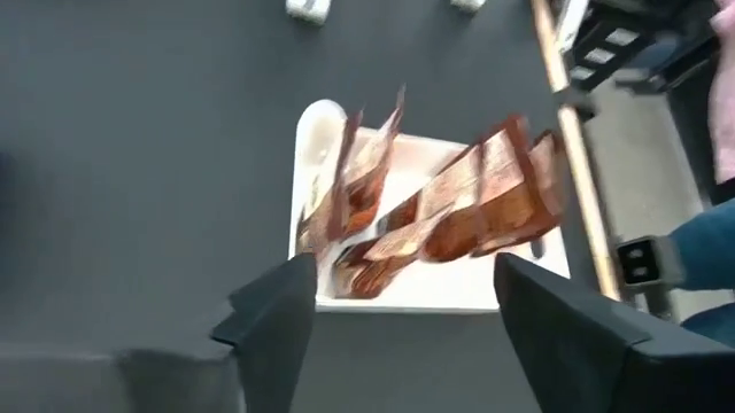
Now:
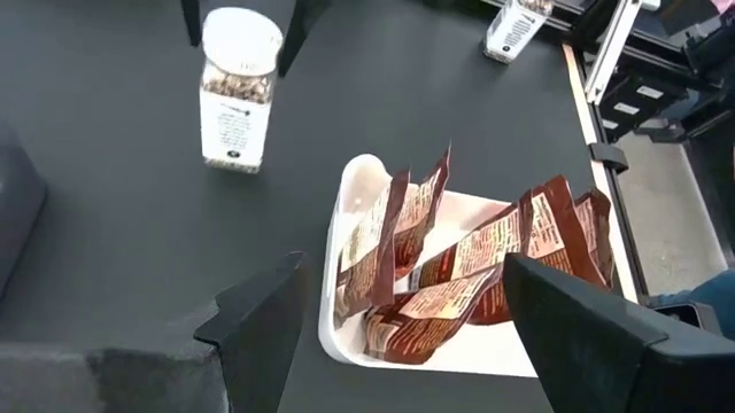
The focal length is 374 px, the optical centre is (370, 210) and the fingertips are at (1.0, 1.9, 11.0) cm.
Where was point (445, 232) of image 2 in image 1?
[409, 178]
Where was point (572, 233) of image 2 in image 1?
[530, 169]
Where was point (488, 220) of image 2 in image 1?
[450, 163]
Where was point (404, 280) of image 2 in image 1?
[372, 228]
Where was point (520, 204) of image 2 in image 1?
[479, 143]
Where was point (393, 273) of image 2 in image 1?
[345, 211]
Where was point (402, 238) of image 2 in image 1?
[362, 182]
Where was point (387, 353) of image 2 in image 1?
[351, 293]
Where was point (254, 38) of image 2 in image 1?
out of view
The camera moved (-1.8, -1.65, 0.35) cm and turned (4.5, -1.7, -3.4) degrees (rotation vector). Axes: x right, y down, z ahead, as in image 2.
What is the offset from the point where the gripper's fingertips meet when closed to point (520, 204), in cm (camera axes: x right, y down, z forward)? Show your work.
Same point in image 1: (479, 143)
Lens distortion: small
With the camera's turn undone = (479, 143) rotated by (-4.5, 1.7, 3.4) degrees = (493, 179)
Parallax in x = 493 - 520 = -27 px
Pixels from centre = 493 - 370 = 123 px
Depth = (focal length * move right - pixels from centre * move ahead) / parallax = (374 * (-1.8) - 123 * 0.35) / (-27) = (-673.2 - 43.05) / (-27) = -716.25 / (-27) = 26.5 cm
Right of the camera = (x - centre x) * depth / focal length = (520 - 370) * 26.5 / 374 = 10.6 cm
Down from the camera = (y - centre y) * depth / focal length = (204 - 210) * 26.5 / 374 = -0.4 cm
From the fingertips = (right, down, depth) - fingertips = (10.6, -0.4, 26.5) - (1.0, 1.9, 11.0) = (9.6, -2.3, 15.5) cm
Between the fingers? no
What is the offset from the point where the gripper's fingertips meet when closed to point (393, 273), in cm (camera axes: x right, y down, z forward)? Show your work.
Same point in image 1: (345, 211)
Lens distortion: small
With the camera's turn undone = (345, 211) rotated by (-4.5, 1.7, 3.4) degrees = (355, 239)
Parallax in x = 355 - 393 = -38 px
Pixels from centre = 355 - 370 = -15 px
Depth = (focal length * move right - pixels from centre * move ahead) / parallax = (374 * (-1.8) - (-15) * 0.35) / (-38) = (-673.2 - (-5.25)) / (-38) = -667.95 / (-38) = 17.6 cm
Right of the camera = (x - centre x) * depth / focal length = (393 - 370) * 17.6 / 374 = 1.1 cm
Down from the camera = (y - centre y) * depth / focal length = (273 - 210) * 17.6 / 374 = 3.0 cm
From the fingertips = (right, down, depth) - fingertips = (1.1, 3.0, 17.6) - (1.0, 1.9, 11.0) = (0.1, 1.1, 6.6) cm
Between the fingers? no
